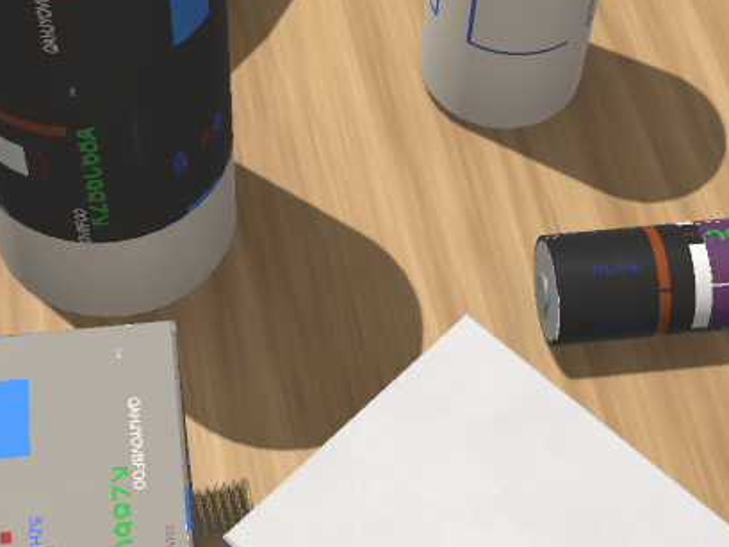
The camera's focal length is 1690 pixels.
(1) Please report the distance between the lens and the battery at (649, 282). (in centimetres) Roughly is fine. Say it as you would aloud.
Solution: forty-eight centimetres
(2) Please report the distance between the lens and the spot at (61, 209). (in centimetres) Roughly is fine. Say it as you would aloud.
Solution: forty-six centimetres
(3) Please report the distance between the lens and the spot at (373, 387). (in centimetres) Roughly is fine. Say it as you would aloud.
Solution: fifty centimetres
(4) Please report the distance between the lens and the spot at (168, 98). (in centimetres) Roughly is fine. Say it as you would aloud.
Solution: forty-three centimetres
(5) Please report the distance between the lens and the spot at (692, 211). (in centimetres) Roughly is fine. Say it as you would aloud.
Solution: fifty-four centimetres
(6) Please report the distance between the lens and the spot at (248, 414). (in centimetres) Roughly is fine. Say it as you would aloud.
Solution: forty-nine centimetres
